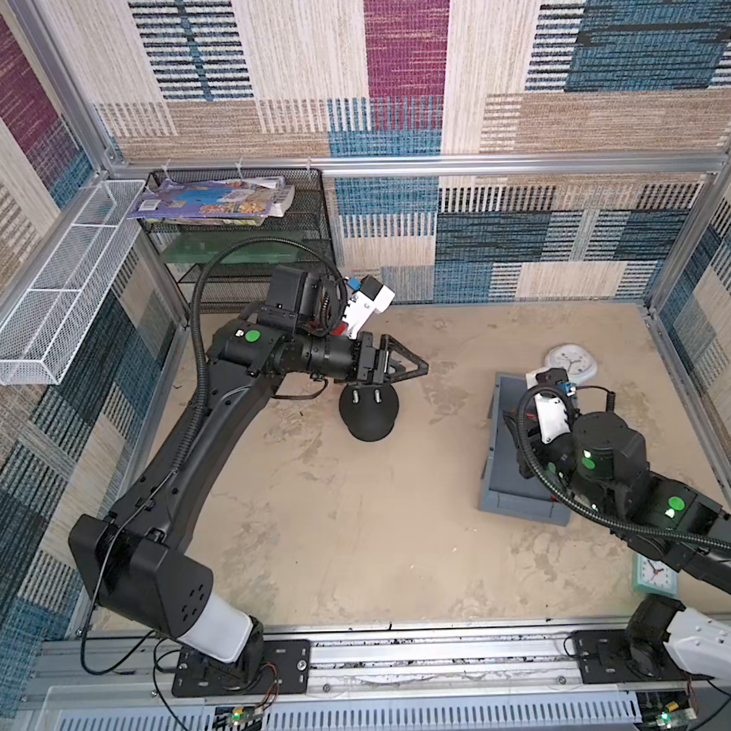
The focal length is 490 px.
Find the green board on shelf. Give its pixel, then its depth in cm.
(202, 247), 100.0 cm
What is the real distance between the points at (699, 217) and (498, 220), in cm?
42.0
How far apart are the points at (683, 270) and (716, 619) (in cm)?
80.1
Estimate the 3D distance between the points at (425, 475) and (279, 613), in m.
0.340
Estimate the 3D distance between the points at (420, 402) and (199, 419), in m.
0.637
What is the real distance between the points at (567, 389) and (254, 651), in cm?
53.6
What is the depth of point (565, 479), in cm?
60.6
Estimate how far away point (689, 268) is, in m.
1.134
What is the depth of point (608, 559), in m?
0.849
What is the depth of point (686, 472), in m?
0.954
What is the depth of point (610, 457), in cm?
52.3
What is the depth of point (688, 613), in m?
0.648
